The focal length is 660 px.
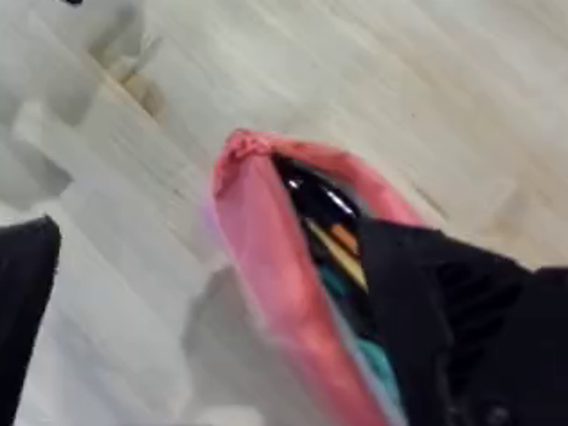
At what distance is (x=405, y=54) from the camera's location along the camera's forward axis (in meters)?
0.46

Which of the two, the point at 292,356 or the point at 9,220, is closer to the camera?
the point at 292,356

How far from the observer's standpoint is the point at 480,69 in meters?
0.45

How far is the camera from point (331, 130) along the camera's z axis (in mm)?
452

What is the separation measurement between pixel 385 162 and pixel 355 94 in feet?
0.17

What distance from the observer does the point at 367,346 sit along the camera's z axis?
376mm

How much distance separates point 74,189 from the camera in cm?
45.7

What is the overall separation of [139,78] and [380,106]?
0.559 ft

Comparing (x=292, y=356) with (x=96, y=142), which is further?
(x=96, y=142)

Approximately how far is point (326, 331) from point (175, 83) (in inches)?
8.12

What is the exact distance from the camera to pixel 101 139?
46.0cm

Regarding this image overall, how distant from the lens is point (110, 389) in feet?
1.44

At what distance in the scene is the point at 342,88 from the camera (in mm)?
454

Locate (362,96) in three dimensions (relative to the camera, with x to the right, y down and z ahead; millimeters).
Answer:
(52, -80, 453)

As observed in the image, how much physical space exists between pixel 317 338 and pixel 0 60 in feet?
1.02

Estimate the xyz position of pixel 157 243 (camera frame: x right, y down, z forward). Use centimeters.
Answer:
(-8.8, 2.1, 44.9)

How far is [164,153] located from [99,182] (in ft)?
0.17

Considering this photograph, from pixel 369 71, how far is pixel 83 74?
0.671 ft

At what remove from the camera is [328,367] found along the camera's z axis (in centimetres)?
38.1

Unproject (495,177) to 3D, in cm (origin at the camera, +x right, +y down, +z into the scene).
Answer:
(13.4, -2.4, 44.2)
